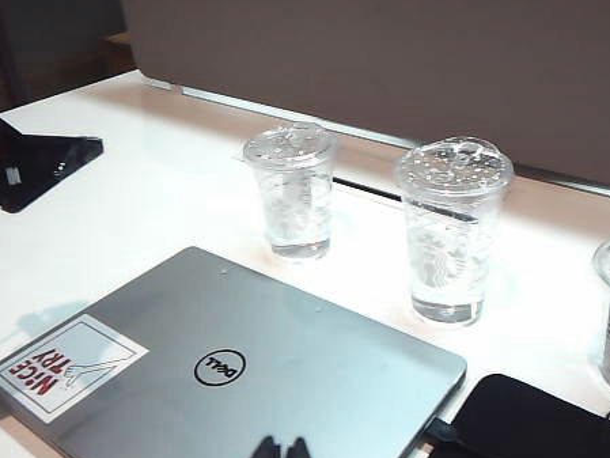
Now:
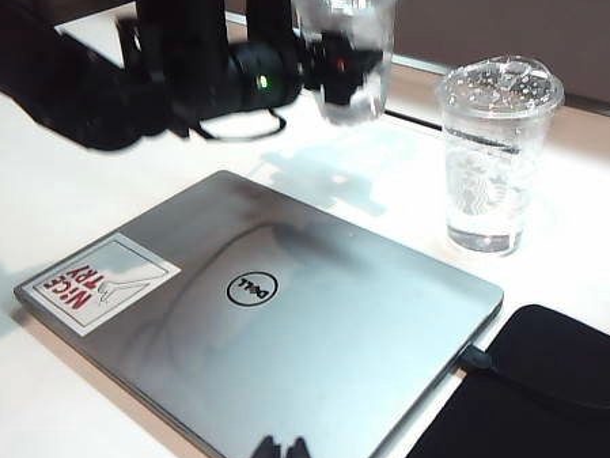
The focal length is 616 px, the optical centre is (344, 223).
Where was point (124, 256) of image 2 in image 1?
[91, 338]
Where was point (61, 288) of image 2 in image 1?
[27, 374]
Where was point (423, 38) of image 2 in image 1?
[384, 114]
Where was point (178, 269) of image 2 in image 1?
[146, 350]
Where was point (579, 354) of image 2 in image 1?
[541, 422]
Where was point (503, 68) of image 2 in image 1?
[457, 148]
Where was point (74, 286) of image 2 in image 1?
[39, 370]
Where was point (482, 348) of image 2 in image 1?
[448, 421]
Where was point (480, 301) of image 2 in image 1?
[444, 372]
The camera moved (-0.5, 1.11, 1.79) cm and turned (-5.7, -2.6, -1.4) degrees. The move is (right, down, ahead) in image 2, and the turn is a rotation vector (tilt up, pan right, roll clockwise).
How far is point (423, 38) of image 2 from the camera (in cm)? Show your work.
Match in image 1: (384, 114)
Lens distortion: small
Corrected for the turn = (384, 114) rotated by (5.7, 2.6, 1.4) degrees = (417, 50)
Parallax in y = 50 - 38 = 12 px
Pixels from centre = 50 - 223 = -173 px
Depth = (focal length * move down - pixels from centre * move ahead) / parallax = (616 * 1.11 - (-173) * 1.79) / 12 = (683.76 - (-309.67)) / 12 = 993.43 / 12 = 82.8 cm
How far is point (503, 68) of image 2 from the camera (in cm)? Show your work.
Match in image 1: (457, 148)
Lens distortion: small
Corrected for the turn = (457, 148) rotated by (5.7, 2.6, 1.4) degrees = (491, 87)
Parallax in y = 87 - 68 = 19 px
Pixels from centre = 87 - 223 = -136 px
Depth = (focal length * move down - pixels from centre * move ahead) / parallax = (616 * 1.11 - (-136) * 1.79) / 19 = (683.76 - (-243.44)) / 19 = 927.2 / 19 = 48.8 cm
